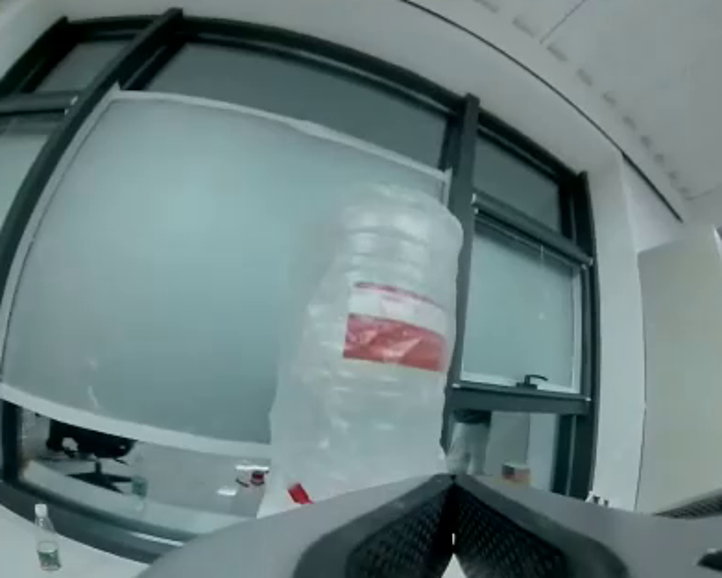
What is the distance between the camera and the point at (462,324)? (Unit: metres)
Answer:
0.951 metres
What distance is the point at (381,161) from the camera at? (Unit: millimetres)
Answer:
1167 millimetres
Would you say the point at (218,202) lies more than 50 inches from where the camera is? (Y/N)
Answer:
N
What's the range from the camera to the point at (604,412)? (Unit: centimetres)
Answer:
90.2 centimetres
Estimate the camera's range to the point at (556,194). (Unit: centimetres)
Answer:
154.7 centimetres
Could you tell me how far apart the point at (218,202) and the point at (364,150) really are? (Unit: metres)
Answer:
0.585 metres
